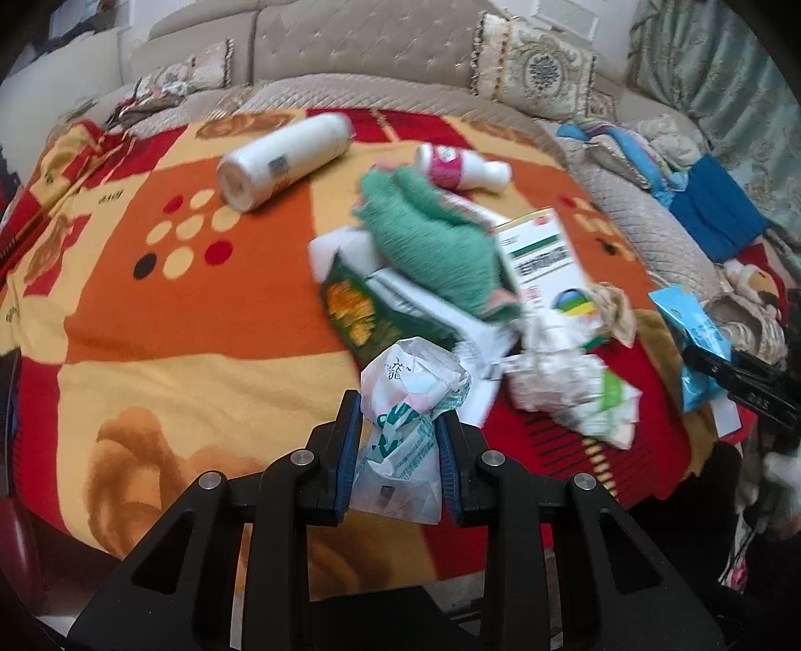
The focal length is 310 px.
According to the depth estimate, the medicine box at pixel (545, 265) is 188 millimeters from the camera.
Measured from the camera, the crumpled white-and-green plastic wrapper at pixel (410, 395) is 100 millimeters away.
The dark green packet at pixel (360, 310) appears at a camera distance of 175 millimeters.
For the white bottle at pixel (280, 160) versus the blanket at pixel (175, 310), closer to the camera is the blanket.
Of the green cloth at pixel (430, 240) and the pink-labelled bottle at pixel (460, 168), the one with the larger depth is the pink-labelled bottle.
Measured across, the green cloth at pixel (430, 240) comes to 54 millimeters.
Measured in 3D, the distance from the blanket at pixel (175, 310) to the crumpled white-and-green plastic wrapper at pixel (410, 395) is 205 millimeters.
